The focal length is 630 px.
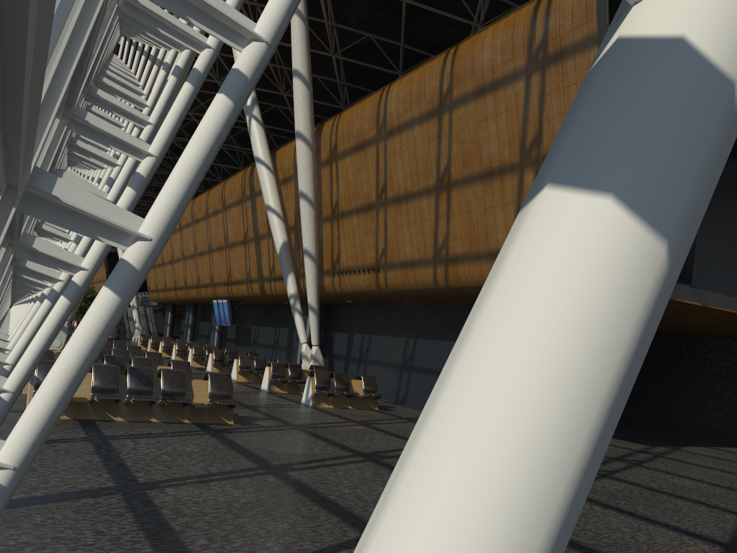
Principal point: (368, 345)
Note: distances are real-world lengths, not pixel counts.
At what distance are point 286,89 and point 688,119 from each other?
45.0 meters

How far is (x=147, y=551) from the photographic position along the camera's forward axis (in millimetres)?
4569

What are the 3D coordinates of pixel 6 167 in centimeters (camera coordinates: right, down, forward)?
(-131, -65, 230)

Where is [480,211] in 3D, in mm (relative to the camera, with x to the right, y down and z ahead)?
(2317, -2775, 13137)

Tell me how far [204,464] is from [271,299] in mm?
18434

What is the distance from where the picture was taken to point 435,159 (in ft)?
46.5

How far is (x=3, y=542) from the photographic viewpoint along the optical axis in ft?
14.6

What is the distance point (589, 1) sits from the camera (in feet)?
33.2

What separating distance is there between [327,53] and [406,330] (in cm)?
1887

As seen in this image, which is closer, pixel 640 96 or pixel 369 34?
pixel 640 96

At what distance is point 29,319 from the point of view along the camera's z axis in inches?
385

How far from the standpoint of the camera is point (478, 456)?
420 millimetres

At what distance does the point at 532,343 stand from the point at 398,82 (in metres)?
16.1

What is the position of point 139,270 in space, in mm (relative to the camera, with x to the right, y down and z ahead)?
(-1029, -338, 2857)

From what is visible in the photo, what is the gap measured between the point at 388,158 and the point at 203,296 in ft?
64.4

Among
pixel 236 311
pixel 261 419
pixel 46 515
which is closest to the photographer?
pixel 46 515

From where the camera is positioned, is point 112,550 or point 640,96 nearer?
point 640,96

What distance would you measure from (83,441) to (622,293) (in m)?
8.84

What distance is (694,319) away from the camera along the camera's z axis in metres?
14.6

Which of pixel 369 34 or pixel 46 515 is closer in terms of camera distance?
pixel 46 515

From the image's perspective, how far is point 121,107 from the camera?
25.4ft

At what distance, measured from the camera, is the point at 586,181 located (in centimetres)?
47

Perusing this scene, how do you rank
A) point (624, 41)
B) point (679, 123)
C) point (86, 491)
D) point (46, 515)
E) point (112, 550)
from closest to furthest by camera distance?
point (679, 123)
point (624, 41)
point (112, 550)
point (46, 515)
point (86, 491)
